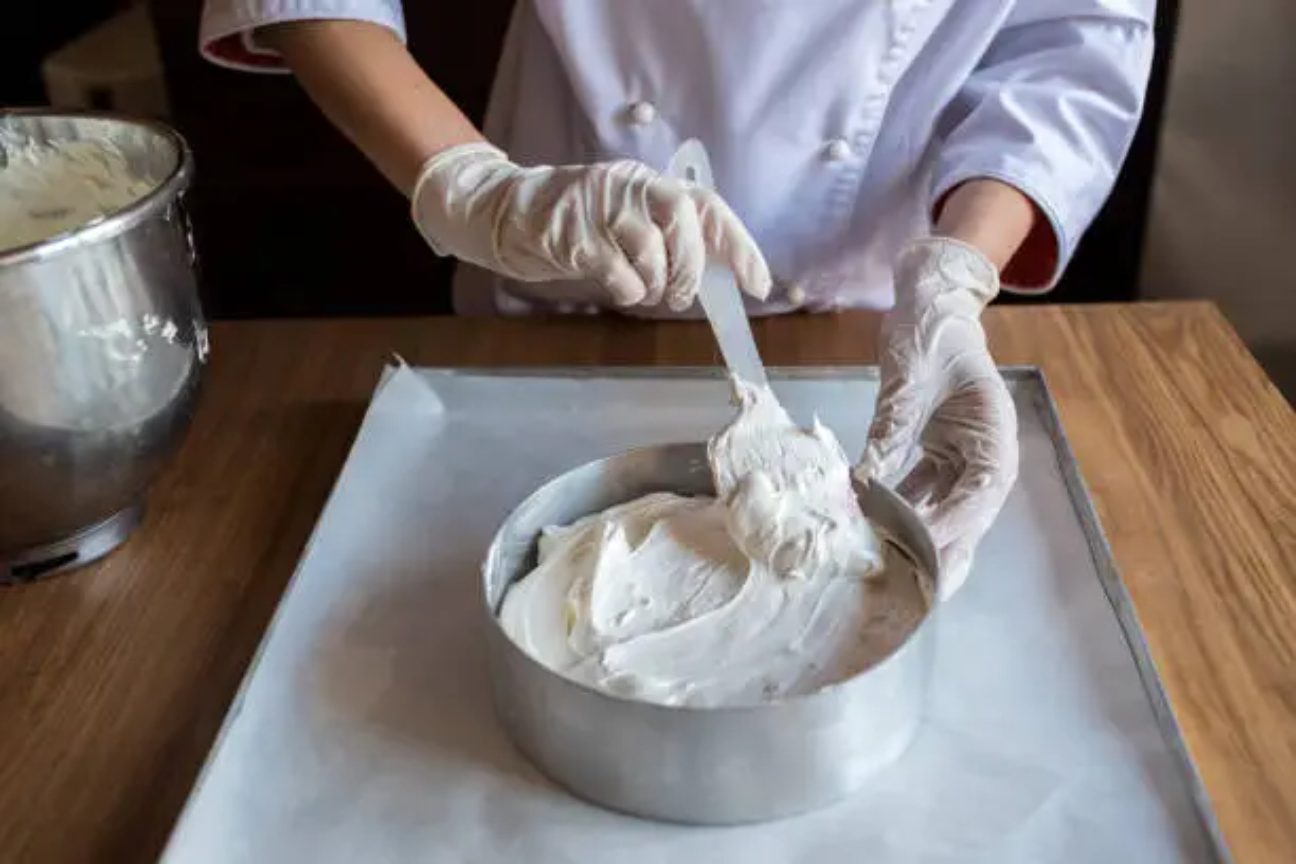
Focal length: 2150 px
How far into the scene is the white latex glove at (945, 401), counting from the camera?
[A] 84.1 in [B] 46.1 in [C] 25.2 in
[B] 46.1 in

